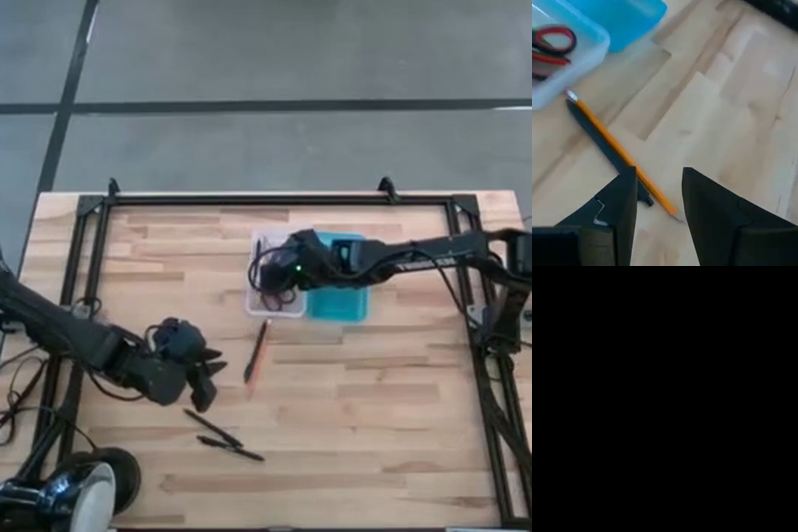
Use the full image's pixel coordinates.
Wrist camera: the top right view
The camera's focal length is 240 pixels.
What about the pencil at (613, 142), within 310 mm of the jaw tips?
[1] No
[2] Yes
=> [2] Yes
